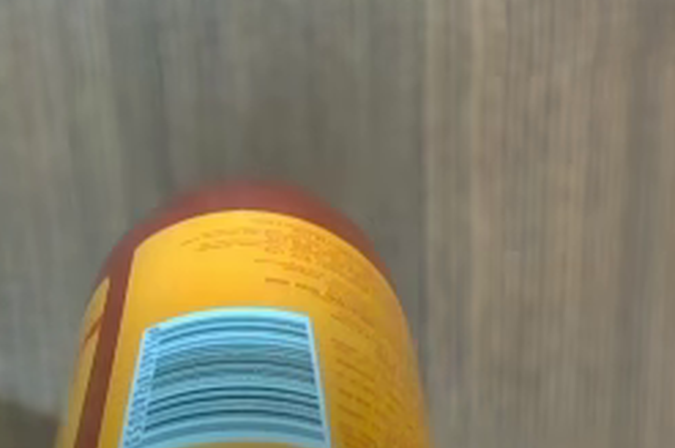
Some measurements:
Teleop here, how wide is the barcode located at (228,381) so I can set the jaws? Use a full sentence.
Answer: The breadth of the barcode located at (228,381) is about 1.9 cm.
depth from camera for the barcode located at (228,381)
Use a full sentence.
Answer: Seen from the camera, the barcode located at (228,381) lies at a depth of 8.9 cm.
